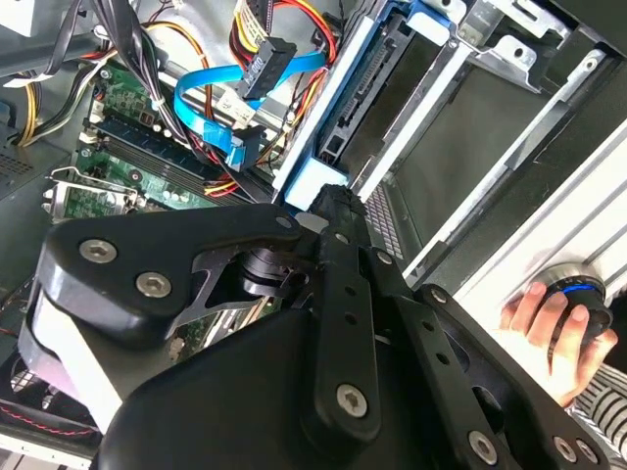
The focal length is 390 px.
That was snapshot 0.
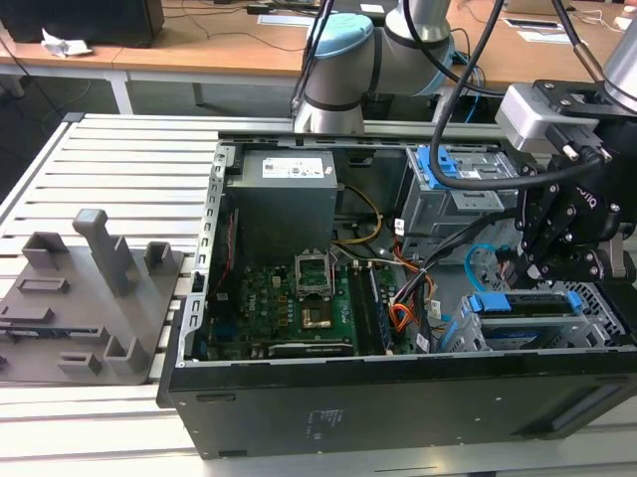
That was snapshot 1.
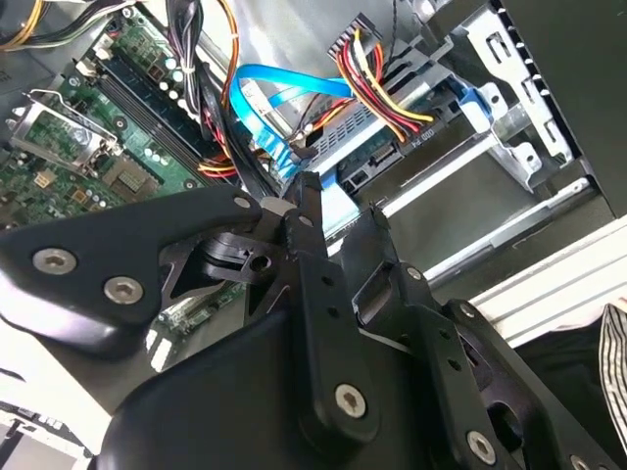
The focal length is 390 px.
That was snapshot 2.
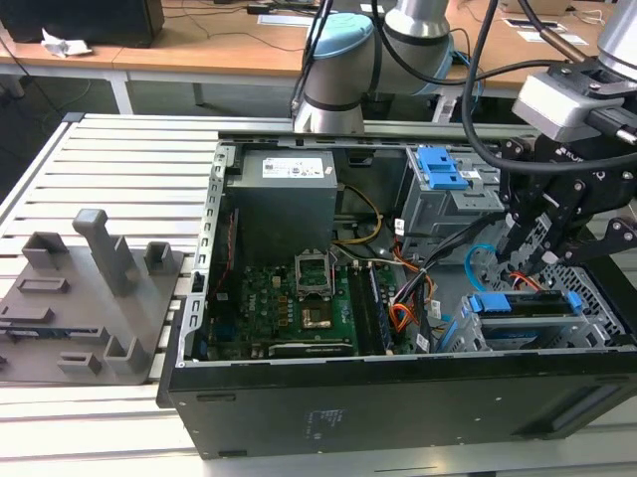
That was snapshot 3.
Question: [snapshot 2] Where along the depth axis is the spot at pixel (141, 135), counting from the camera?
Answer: 33 centimetres

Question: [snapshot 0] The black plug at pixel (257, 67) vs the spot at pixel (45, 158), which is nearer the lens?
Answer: the black plug at pixel (257, 67)

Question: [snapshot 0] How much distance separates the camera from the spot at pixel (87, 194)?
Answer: 35 centimetres

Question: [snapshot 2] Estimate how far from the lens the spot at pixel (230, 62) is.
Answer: 28 centimetres

